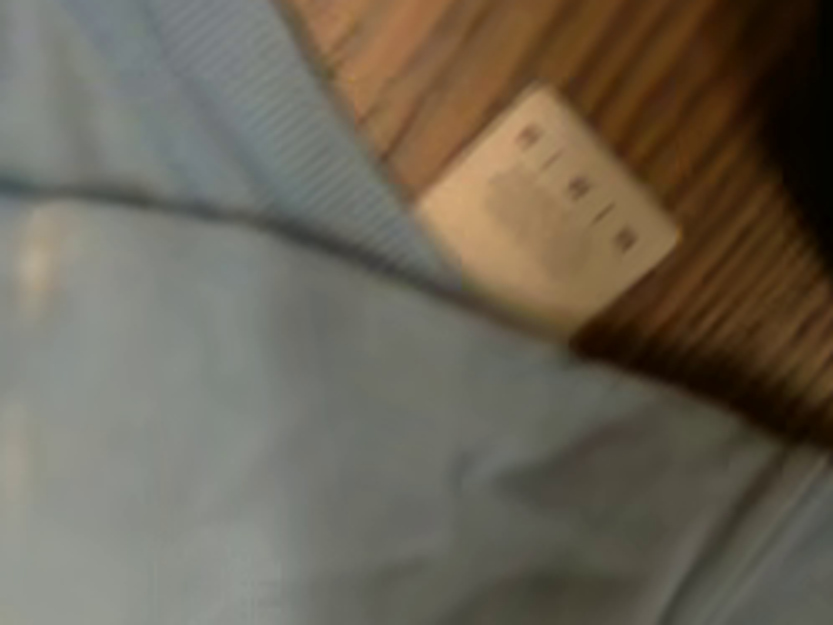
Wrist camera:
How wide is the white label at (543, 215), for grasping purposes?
around 2.6 cm
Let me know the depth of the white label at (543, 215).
around 13.6 cm
